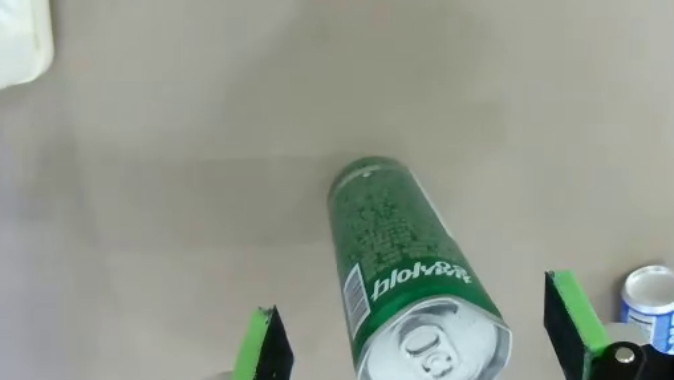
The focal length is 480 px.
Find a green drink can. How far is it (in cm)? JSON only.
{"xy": [429, 336], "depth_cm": 14.2}
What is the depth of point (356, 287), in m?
0.165
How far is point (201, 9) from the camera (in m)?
0.219
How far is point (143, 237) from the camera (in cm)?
24.8
